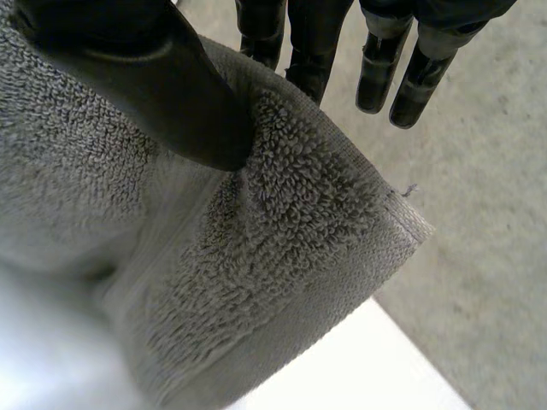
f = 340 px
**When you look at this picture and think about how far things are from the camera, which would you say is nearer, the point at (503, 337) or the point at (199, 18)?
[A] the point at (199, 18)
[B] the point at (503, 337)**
B

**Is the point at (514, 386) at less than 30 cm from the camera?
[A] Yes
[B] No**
B

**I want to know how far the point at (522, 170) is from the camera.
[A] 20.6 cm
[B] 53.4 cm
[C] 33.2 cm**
B

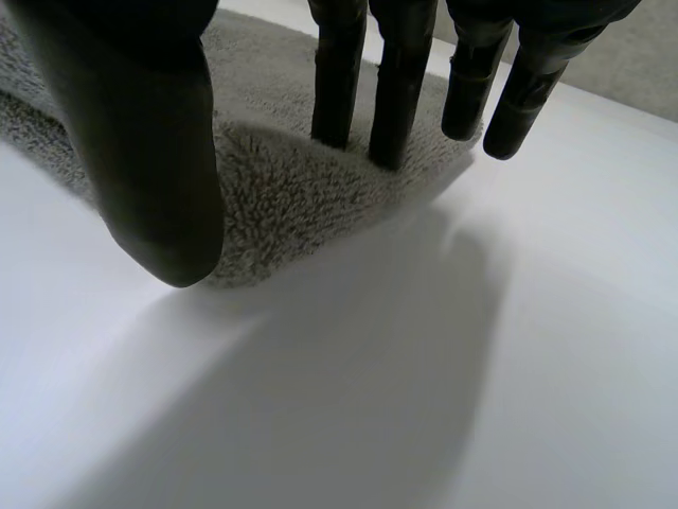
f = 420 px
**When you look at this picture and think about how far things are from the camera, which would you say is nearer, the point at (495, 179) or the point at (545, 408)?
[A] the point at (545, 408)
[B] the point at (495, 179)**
A

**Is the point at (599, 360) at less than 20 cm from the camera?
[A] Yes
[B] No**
B

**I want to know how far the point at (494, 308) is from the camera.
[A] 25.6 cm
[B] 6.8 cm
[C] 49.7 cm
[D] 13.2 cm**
A

